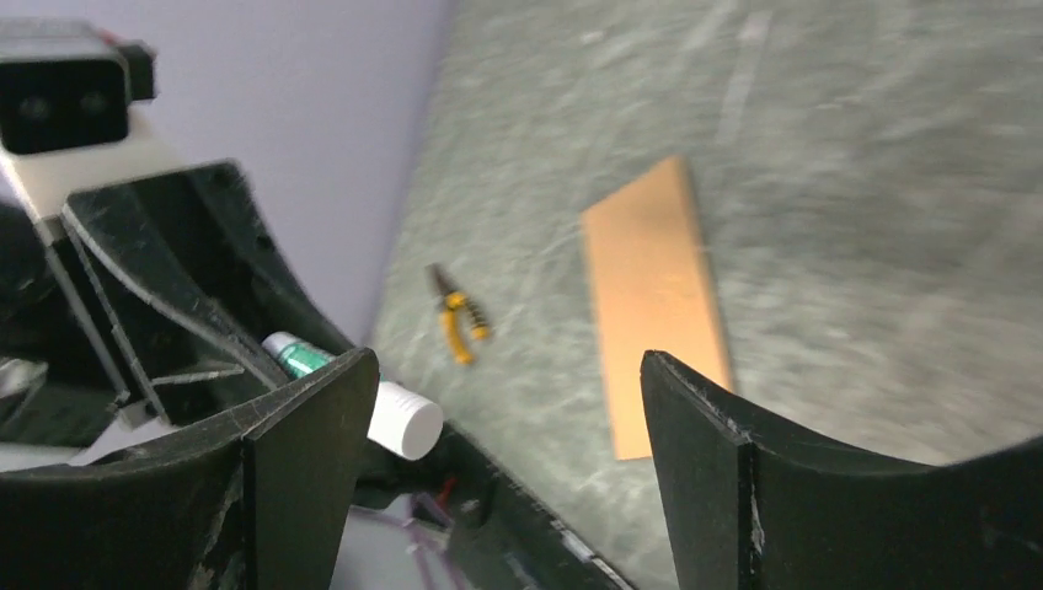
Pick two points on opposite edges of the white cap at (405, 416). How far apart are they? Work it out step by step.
True span ≈ 1.9 cm
Edge pixels: (389, 450), (416, 395)
Apparent span = sqrt((416 - 389)^2 + (450 - 395)^2) = 61 px
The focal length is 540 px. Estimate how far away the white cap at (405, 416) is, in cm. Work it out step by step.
Distance from the camera = focal length * true span / apparent span = 540 * 1.9 / 61 = 16.8 cm
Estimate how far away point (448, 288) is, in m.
0.647
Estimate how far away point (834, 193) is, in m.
0.327
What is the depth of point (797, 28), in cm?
35.9
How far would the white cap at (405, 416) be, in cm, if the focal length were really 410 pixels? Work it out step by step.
Distance from the camera = focal length * true span / apparent span = 410 * 1.9 / 61 = 12.8 cm
